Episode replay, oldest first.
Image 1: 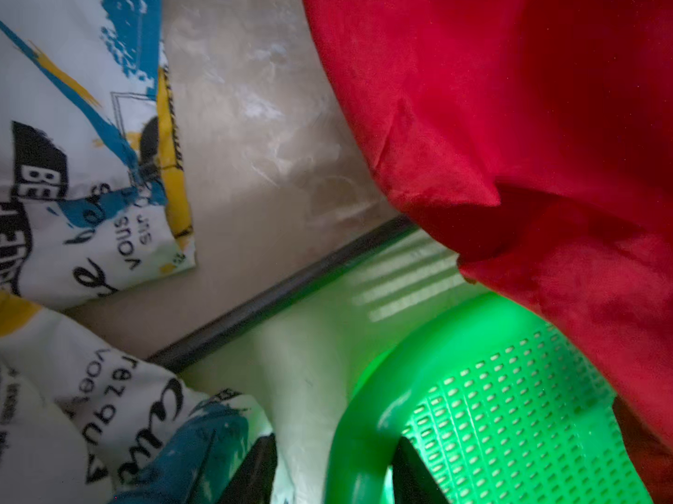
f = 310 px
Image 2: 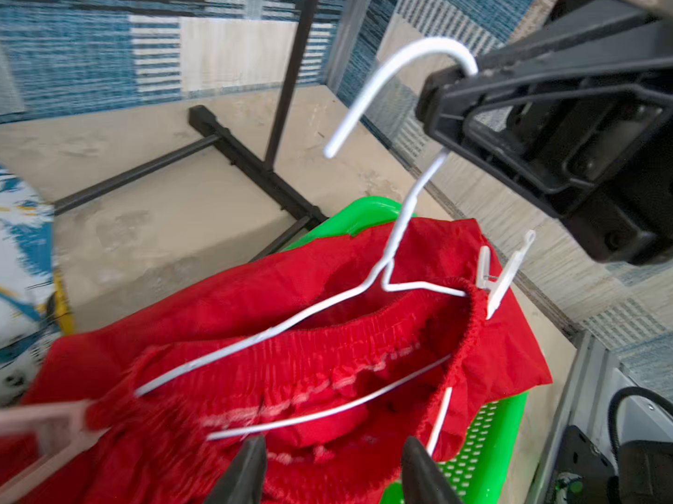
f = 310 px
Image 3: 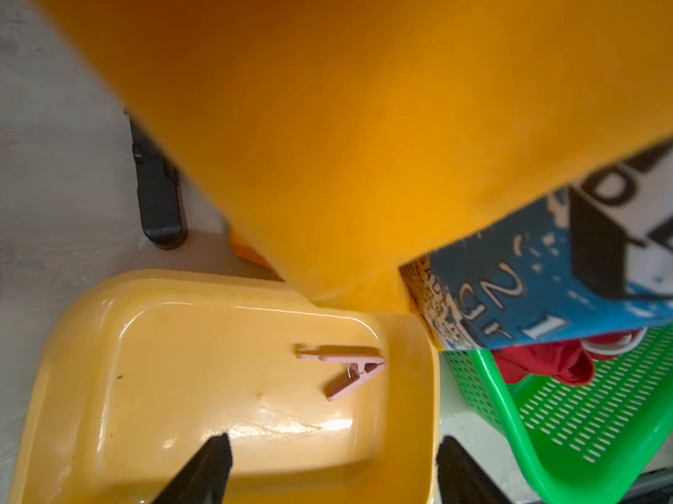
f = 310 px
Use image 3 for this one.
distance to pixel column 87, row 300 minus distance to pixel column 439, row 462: 0.08 m
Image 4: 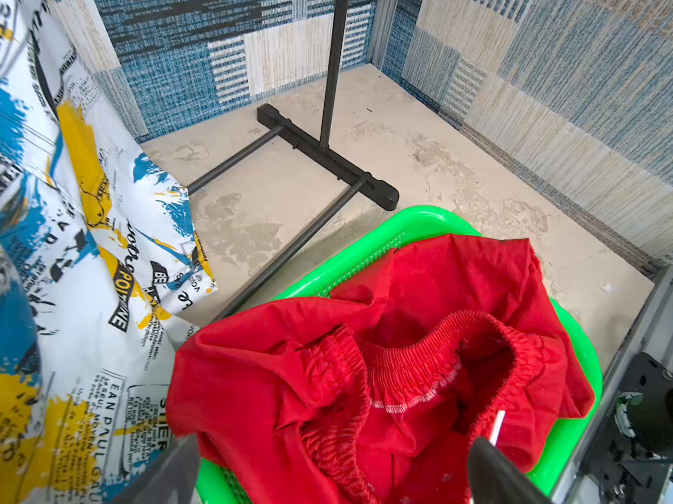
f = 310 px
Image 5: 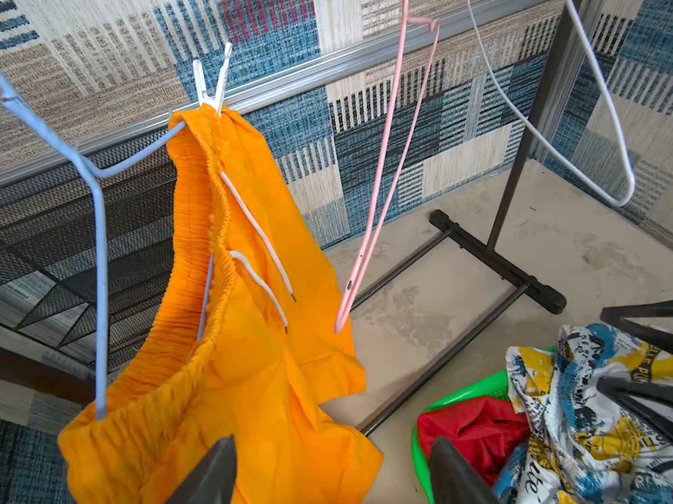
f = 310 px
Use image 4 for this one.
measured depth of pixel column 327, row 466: 0.25 m
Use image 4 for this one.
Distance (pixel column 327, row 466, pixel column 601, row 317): 0.45 m
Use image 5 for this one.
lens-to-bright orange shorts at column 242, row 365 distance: 0.22 m
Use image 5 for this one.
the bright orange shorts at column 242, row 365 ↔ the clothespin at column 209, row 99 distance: 0.24 m
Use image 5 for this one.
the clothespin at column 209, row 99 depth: 0.31 m
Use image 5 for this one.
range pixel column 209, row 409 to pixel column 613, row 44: 0.92 m
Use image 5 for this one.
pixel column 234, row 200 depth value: 0.28 m
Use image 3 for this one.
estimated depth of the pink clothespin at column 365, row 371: 0.25 m
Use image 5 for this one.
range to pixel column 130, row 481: 0.13 m
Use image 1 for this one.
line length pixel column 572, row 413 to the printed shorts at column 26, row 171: 0.29 m
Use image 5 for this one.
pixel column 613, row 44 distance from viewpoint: 0.63 m
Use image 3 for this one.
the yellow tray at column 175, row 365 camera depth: 0.23 m
